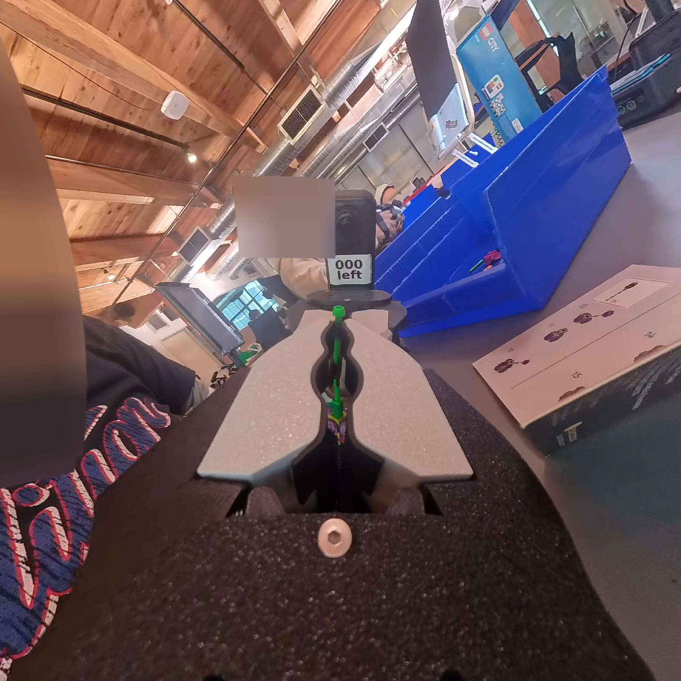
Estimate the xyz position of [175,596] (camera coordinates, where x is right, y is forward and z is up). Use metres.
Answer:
(-0.025, 0.043, -0.039)

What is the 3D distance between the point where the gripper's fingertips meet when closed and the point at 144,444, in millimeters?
253

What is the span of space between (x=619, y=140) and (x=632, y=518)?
0.395 m

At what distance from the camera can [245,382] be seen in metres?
0.090

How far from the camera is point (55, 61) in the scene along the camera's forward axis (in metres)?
2.213

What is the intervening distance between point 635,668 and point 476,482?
30 mm

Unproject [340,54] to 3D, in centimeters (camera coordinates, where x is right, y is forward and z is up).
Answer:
(-0.3, 405.9, 406.9)

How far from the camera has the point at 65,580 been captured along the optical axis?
0.186 metres

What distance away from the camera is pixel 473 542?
50 mm

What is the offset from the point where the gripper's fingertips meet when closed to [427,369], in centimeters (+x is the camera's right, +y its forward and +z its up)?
(8.5, 13.0, -3.6)

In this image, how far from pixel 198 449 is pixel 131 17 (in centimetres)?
391.0

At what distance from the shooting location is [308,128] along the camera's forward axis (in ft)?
13.339

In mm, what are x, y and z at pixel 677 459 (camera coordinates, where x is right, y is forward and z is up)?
(120, 101, -42)

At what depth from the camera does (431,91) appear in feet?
3.566

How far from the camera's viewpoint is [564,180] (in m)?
0.241

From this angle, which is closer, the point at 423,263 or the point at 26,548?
the point at 26,548

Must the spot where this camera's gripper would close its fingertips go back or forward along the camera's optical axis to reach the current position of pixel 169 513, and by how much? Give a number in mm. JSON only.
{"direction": "back", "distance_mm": 88}

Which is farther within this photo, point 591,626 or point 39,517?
point 39,517

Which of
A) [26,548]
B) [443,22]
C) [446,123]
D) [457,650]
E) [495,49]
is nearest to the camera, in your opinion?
[457,650]

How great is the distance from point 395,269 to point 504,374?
0.827 feet

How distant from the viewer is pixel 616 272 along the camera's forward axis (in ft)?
0.653

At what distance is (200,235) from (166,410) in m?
5.389

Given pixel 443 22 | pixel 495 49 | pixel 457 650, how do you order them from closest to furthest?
pixel 457 650, pixel 495 49, pixel 443 22

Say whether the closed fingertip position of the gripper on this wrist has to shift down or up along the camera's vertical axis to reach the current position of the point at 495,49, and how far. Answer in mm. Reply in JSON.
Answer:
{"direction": "up", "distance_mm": 577}

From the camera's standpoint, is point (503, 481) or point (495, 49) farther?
point (495, 49)

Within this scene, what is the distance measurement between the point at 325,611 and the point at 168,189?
5101 mm

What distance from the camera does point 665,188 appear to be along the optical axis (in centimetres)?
23.8
